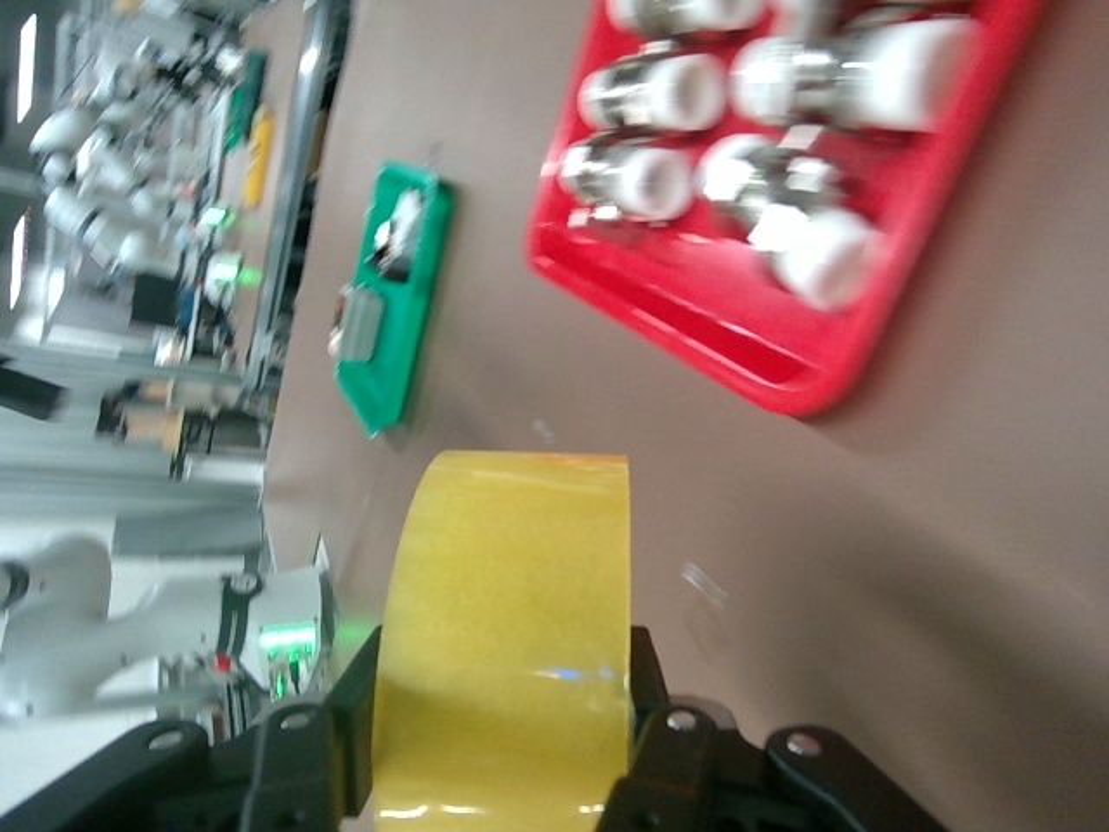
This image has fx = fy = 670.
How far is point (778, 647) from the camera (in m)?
0.336
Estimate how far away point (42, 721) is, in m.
0.840
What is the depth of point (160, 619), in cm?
92.5
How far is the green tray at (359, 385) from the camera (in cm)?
87.0
